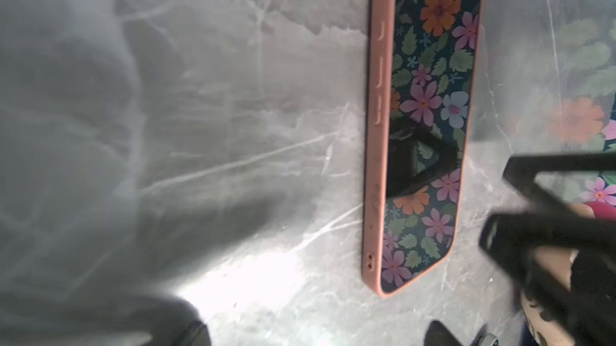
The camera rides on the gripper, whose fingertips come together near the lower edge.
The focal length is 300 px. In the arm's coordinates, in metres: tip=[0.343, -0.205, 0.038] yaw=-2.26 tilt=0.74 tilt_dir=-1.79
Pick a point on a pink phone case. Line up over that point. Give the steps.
Pink phone case: pixel (373, 128)
Going straight down, the gripper lands at: (268, 298)
Gap right in the image ~ 0.048 m
Gap up in the image ~ 0.060 m
Image right, in the arm's axes = (cos(yaw), sin(yaw)) = (cos(-2.26), sin(-2.26)) = (-0.636, -0.772)
Image up, in the arm's axes = (-sin(yaw), cos(yaw)) = (0.772, -0.636)
Move = gap right * image right + gap up * image up = 0.048 * (-0.636, -0.772) + 0.060 * (0.772, -0.636) = (0.016, -0.075) m
Target = tip + move = (0.343, -0.205) + (0.016, -0.075) = (0.359, -0.280) m
Distance to move = sqrt(0.016**2 + (-0.075)**2) = 0.077 m
Lined up to begin with (within 0.02 m)? 0.077 >= 0.02, so no
